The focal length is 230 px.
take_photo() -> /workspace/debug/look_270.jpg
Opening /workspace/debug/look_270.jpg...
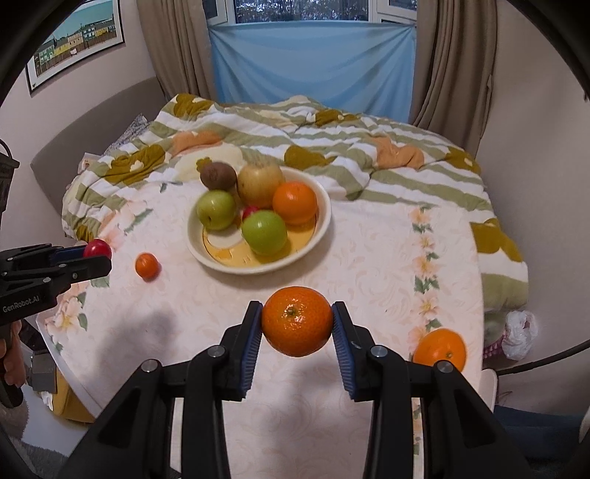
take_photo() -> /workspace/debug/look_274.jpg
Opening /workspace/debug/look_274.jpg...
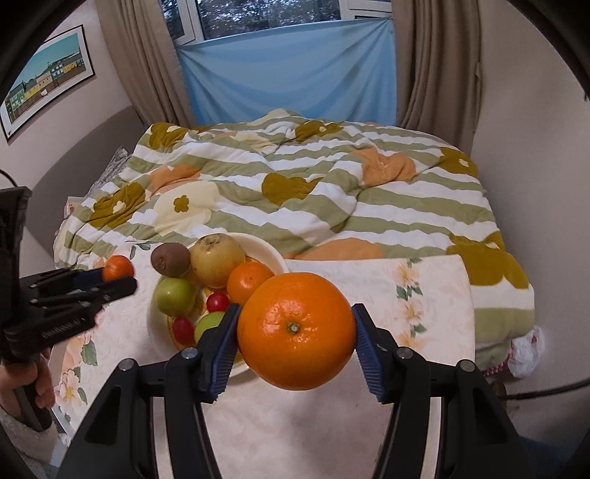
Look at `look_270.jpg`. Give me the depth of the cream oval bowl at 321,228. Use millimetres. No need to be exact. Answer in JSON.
{"answer_mm": 264}

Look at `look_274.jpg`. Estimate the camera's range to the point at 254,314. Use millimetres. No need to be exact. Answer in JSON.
{"answer_mm": 97}

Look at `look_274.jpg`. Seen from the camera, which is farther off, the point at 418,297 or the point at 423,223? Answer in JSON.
{"answer": "point at 423,223"}

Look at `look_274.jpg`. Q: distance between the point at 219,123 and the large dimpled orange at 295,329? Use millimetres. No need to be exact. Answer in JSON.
{"answer_mm": 1664}

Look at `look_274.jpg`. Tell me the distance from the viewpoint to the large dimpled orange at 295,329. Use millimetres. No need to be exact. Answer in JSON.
{"answer_mm": 89}

